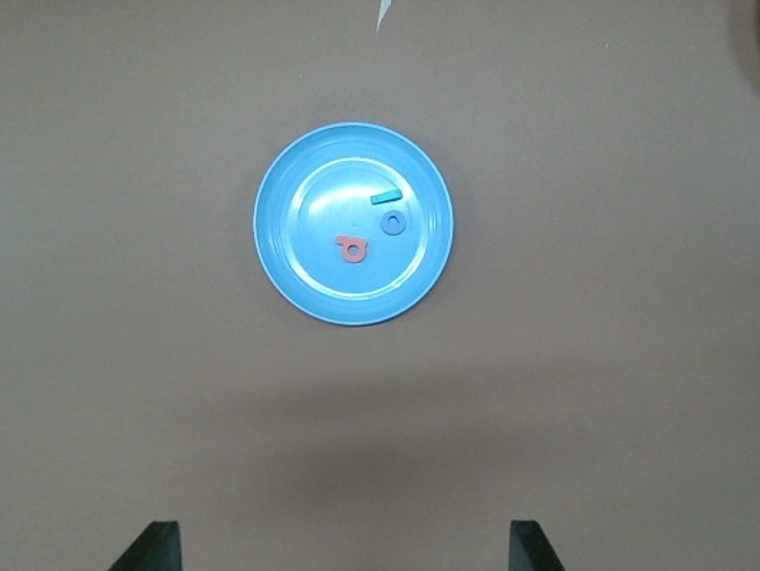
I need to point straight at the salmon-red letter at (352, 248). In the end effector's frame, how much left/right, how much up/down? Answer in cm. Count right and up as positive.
-2.1, 10.2

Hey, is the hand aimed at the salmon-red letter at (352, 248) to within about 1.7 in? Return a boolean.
False

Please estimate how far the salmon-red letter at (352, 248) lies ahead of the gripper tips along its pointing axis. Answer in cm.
41.7

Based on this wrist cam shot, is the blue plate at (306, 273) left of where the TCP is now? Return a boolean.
True

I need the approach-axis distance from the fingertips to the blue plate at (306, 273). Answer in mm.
417

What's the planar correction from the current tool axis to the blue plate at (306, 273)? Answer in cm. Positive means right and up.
-6.8, 7.6

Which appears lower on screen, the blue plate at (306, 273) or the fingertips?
The fingertips

